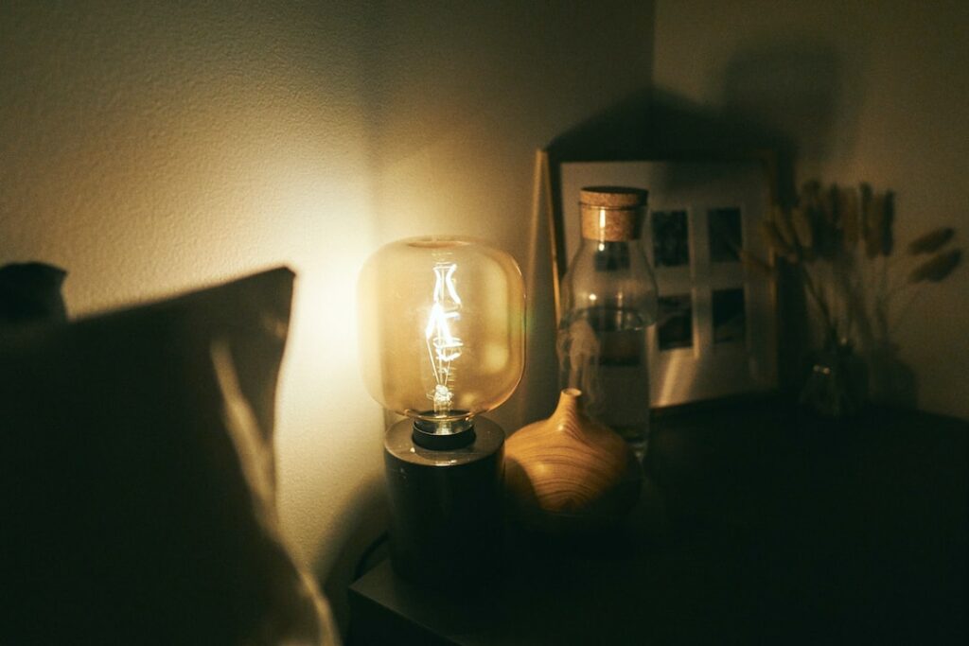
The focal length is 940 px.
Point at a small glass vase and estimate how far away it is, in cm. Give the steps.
Location: (836, 381)
Opposite edges: (830, 416), (843, 339)
Span in pixels = sqrt((843 - 830)^2 + (416 - 339)^2) = 78 px
True span: about 8.6 cm
Depth = focal length * true span / span in pixels = 940 * 8.6 / 78 = 103.6 cm
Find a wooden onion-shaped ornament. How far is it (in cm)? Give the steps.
Location: (569, 472)
Opposite edges: (505, 443), (635, 500)
Span in pixels = sqrt((635 - 505)^2 + (500 - 443)^2) = 142 px
True span: about 11.8 cm
Depth = focal length * true span / span in pixels = 940 * 11.8 / 142 = 78.1 cm
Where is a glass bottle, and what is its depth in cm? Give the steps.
Location: (608, 314)
Opposite edges: (607, 186), (640, 457)
Span in pixels = sqrt((640 - 607)^2 + (457 - 186)^2) = 273 px
True span: about 27.4 cm
Depth = focal length * true span / span in pixels = 940 * 27.4 / 273 = 94.3 cm
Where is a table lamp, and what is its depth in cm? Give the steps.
Location: (443, 396)
Opposite edges: (440, 236), (446, 582)
Span in pixels = sqrt((446 - 440)^2 + (582 - 236)^2) = 346 px
True span: about 27.9 cm
Depth = focal length * true span / span in pixels = 940 * 27.9 / 346 = 75.8 cm
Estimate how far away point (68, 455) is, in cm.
60.4
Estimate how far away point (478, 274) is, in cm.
76.8
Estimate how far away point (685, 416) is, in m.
1.03
